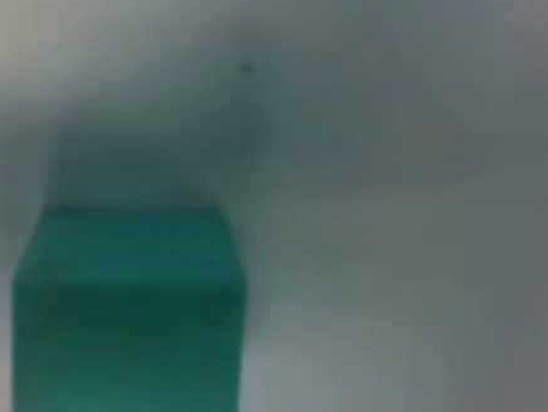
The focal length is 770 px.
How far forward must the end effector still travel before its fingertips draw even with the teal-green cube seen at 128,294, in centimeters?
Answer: 1.8
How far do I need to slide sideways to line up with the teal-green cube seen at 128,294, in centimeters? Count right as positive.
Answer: -1.8
